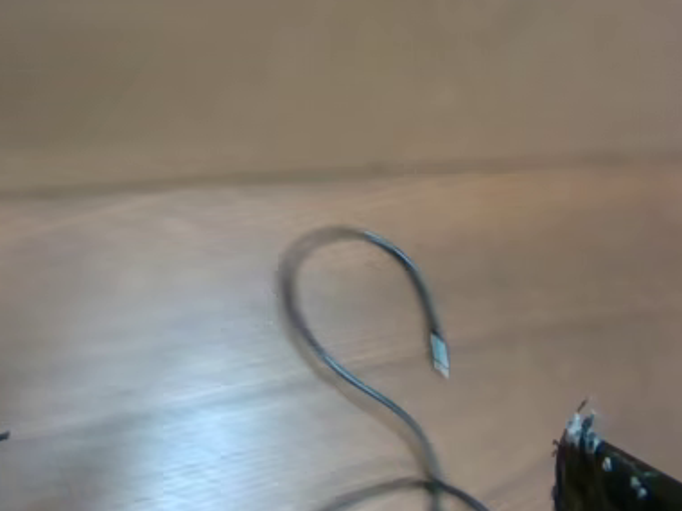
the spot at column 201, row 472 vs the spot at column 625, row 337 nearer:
The spot at column 201, row 472.
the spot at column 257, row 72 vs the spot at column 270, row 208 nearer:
The spot at column 257, row 72.
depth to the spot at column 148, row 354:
394 mm.
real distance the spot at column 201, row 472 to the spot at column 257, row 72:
261 mm.
